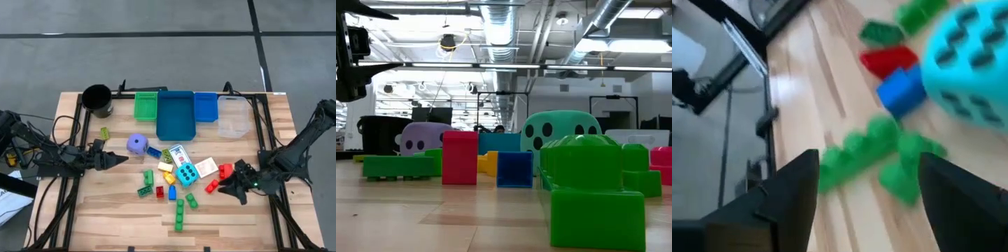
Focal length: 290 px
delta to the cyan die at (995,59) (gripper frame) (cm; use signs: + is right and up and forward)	9.1, 2.1, 9.6
